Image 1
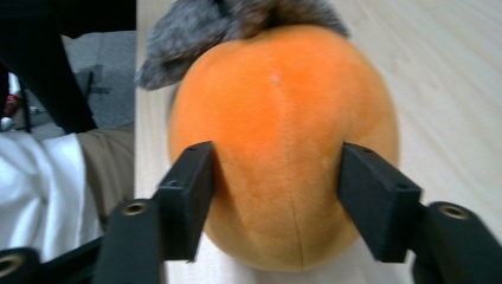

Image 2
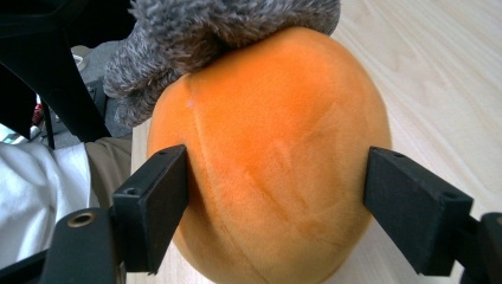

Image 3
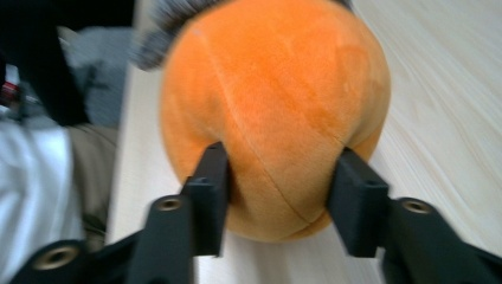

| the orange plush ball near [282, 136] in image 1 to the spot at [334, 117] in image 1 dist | 2 cm |
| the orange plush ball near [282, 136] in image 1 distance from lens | 10 cm |
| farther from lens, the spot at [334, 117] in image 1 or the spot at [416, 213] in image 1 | the spot at [334, 117] in image 1 |
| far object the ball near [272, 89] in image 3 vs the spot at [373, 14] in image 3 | the spot at [373, 14] in image 3 |
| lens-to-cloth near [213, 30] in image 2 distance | 10 cm |
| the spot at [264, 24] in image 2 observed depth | 11 cm |
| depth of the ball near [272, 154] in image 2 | 10 cm |
